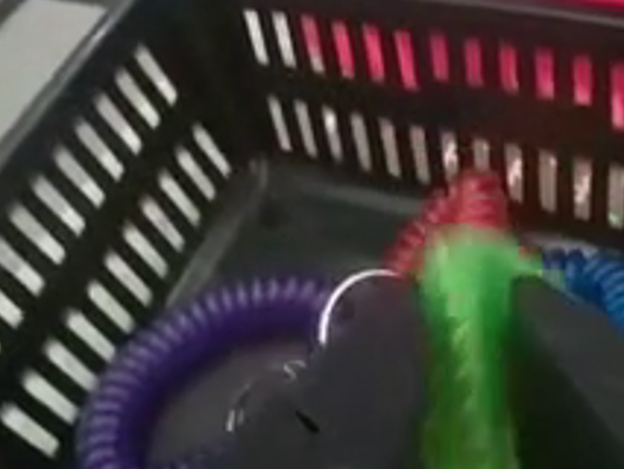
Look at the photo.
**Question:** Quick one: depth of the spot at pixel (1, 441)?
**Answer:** 175 mm, roughly.

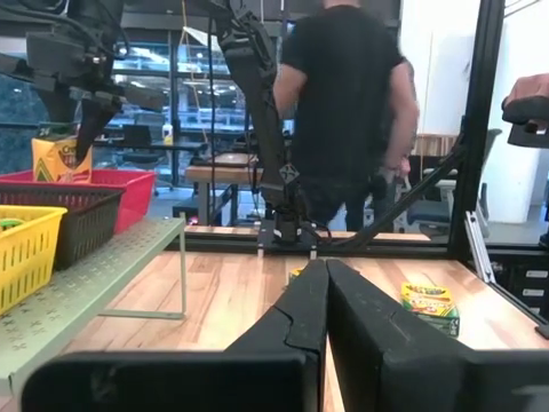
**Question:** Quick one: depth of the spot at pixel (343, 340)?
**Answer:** 80 mm, roughly.

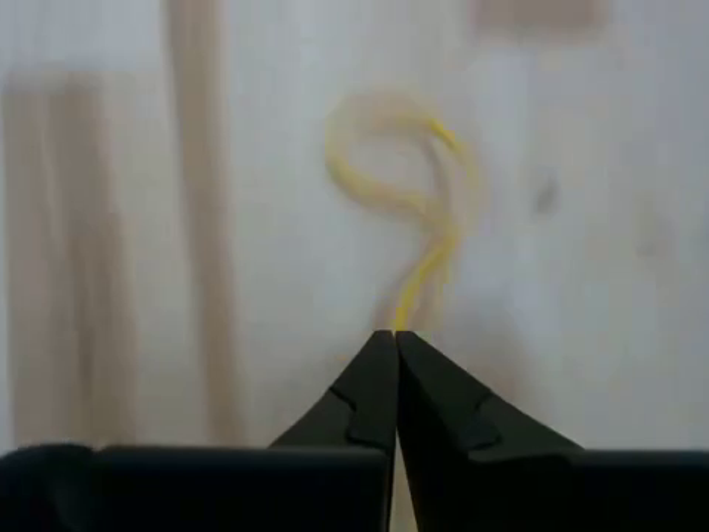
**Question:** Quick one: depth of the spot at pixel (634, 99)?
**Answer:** 146 mm, roughly.

